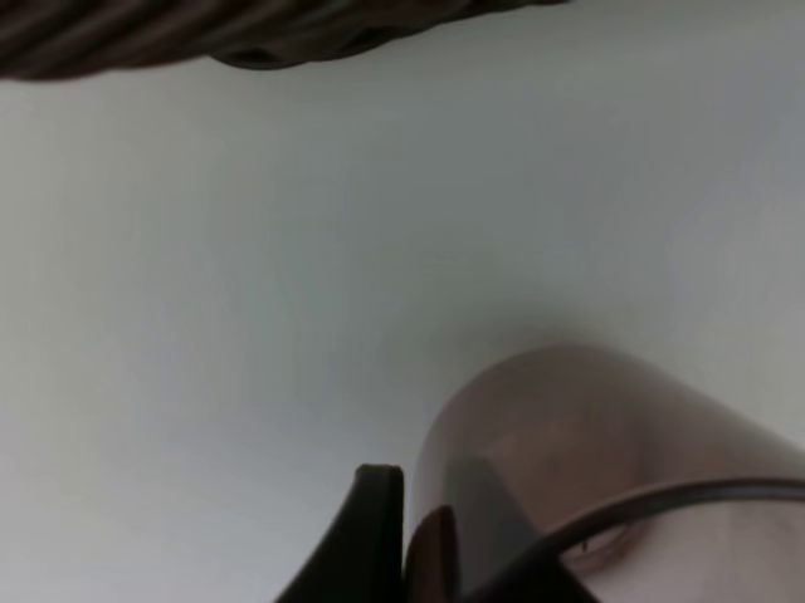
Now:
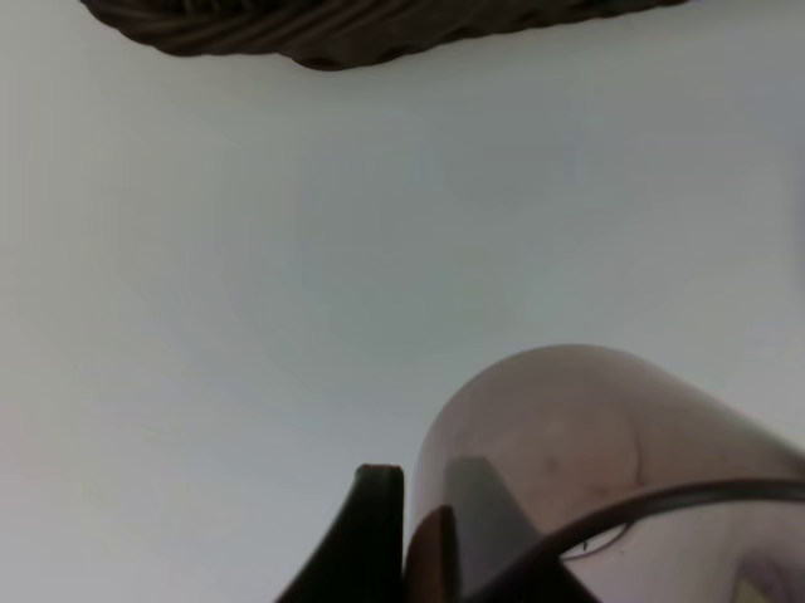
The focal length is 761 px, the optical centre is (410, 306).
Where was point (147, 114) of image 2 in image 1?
[30, 128]
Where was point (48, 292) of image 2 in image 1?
out of view
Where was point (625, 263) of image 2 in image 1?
[759, 355]
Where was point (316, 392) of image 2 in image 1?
[291, 543]
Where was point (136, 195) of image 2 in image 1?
[16, 251]
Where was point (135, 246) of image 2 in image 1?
[16, 328]
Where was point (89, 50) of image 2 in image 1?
out of view
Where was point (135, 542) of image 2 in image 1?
out of view
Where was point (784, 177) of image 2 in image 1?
out of view
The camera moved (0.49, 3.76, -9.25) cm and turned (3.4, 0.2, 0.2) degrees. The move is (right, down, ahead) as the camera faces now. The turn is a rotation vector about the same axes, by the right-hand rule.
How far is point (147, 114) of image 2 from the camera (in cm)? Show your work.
Same point in image 1: (30, 128)
Lens distortion: small
Corrected for the turn = (30, 128) rotated by (-3.4, -0.2, -0.2) degrees = (31, 176)
Disparity in x = 31 − 147 = -116 px
Pixels from centre = 31 − 410 = -379 px
Depth = (focal length × move right − pixels from centre × move ahead) / disparity = (761 × 0.49 − (-379) × (-9.25)) / (-116) = (372.89 − 3505.75) / (-116) = -3132.86 / (-116) = 27.0 cm
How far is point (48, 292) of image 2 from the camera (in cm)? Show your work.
Same point in image 1: out of view, so can't triangulate
Depth ≈ 27.2 cm
